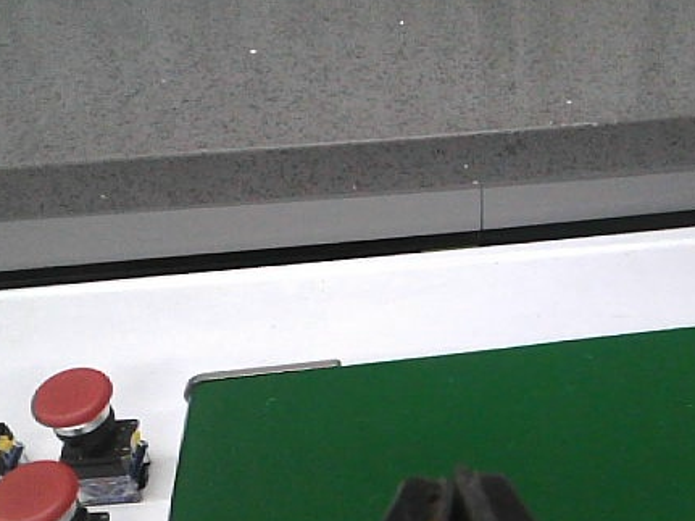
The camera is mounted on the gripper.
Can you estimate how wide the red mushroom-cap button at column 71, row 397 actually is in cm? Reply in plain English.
3.7 centimetres wide.
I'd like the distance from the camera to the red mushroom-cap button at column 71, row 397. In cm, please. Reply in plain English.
Roughly 39.3 centimetres from the viewpoint.
